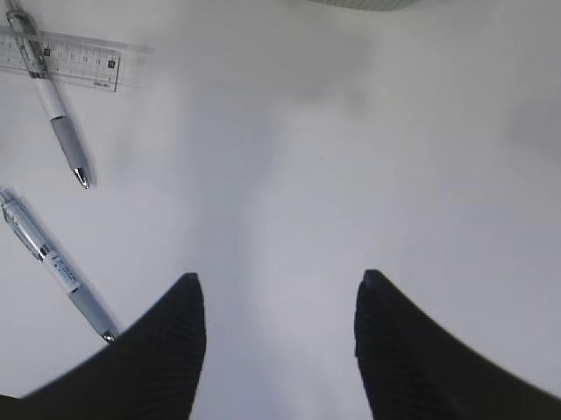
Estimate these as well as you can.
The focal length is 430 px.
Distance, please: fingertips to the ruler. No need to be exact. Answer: 0.28 m
